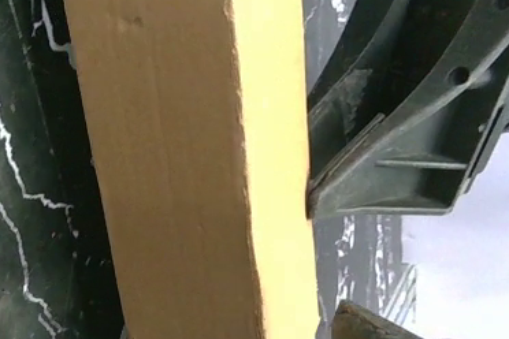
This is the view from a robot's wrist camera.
Along the approach direction, how far is the cardboard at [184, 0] past the fingertips?
Approximately 5 centimeters
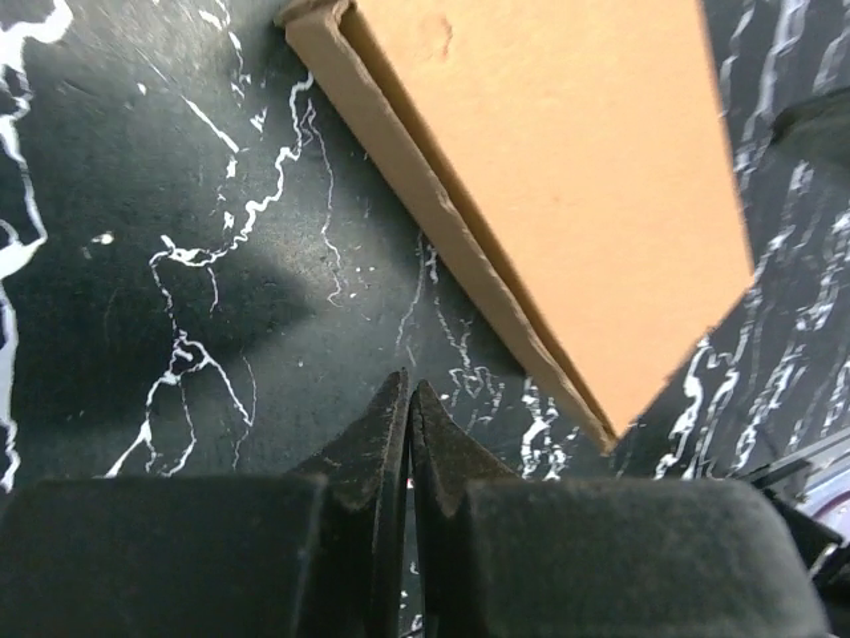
Along the approach direction, how far is the cardboard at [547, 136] past the fingertips?
Approximately 4 centimeters
